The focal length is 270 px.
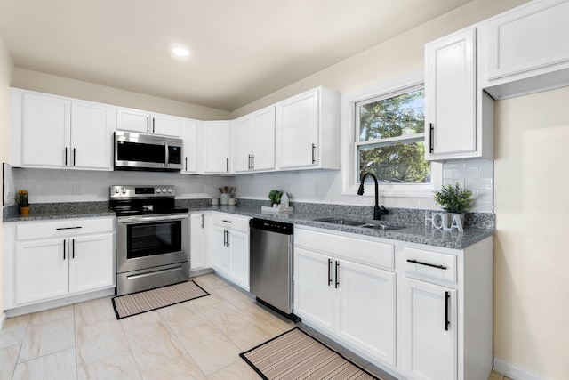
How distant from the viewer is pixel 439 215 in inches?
78.2

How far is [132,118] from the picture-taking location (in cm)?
355

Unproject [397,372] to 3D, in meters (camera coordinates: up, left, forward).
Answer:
(-1.17, -0.73, 1.76)

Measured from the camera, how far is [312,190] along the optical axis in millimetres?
3250

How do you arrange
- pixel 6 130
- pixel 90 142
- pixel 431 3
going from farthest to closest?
pixel 90 142, pixel 6 130, pixel 431 3

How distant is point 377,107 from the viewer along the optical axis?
2719mm

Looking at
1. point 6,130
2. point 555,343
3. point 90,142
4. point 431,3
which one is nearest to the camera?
point 555,343

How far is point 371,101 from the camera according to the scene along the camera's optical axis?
2729mm

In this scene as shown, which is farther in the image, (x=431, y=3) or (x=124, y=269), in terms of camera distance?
(x=124, y=269)

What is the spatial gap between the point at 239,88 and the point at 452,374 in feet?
11.9

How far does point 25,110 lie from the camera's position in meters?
2.88

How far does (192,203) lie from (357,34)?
10.9 feet

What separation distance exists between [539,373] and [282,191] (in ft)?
9.14

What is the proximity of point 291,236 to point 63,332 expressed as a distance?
2.14m

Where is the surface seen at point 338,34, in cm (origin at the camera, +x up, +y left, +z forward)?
(137, -47, 242)

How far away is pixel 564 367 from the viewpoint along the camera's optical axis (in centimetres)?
166

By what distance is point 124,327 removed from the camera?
2467mm

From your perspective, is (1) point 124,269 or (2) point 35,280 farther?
(1) point 124,269

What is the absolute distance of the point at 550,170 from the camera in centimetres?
171

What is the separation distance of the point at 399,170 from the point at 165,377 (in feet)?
8.04

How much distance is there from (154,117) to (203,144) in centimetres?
74

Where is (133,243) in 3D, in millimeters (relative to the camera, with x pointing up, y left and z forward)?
(-634, 1792, 3266)

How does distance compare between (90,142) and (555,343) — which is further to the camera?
(90,142)
